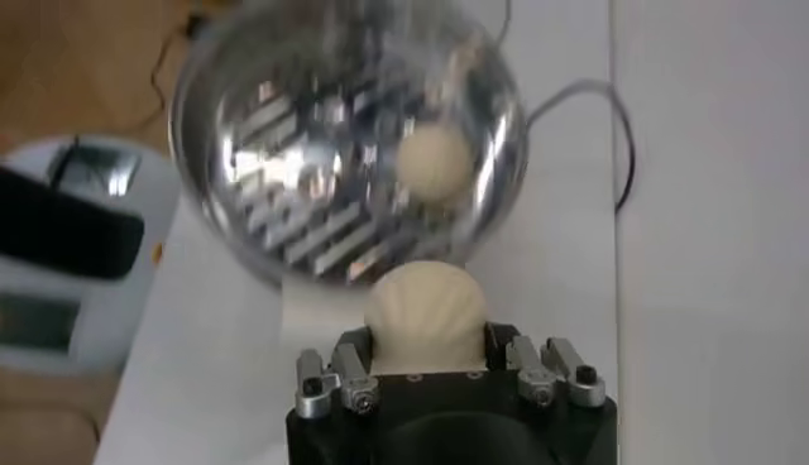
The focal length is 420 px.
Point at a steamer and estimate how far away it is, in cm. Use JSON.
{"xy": [348, 152], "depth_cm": 41.2}
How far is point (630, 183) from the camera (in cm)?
62.2
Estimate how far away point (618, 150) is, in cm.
64.2
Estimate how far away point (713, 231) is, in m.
0.623
